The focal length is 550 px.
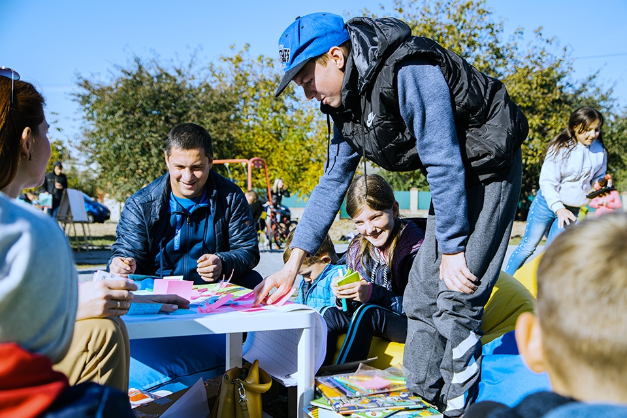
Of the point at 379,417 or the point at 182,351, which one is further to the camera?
the point at 182,351

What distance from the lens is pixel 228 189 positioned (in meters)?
3.31

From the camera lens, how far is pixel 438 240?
1.95m

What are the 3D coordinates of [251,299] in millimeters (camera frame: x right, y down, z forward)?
(-240, 348, 2104)

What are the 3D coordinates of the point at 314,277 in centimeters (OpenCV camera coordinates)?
(1, 42, 337)

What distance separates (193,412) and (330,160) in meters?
1.24

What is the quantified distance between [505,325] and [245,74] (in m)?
15.5

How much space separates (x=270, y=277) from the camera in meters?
2.12

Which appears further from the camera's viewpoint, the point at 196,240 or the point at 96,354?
the point at 196,240

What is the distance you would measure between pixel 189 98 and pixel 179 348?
44.8 feet

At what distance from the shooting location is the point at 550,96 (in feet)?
51.4

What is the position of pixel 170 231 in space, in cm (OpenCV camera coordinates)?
(-82, 13, 313)

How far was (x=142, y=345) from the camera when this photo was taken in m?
2.79

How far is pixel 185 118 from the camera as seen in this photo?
50.9ft

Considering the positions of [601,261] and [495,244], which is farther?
[495,244]

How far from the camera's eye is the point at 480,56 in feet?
48.0

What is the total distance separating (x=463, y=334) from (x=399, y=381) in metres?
0.36

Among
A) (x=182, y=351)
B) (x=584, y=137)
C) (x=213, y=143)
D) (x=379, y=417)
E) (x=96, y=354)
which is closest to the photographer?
(x=96, y=354)

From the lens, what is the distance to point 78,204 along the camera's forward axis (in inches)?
441

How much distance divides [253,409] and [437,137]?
124 centimetres

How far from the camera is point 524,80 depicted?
49.0 ft

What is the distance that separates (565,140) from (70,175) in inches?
839

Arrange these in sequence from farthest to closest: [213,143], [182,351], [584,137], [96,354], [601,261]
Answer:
1. [213,143]
2. [584,137]
3. [182,351]
4. [96,354]
5. [601,261]
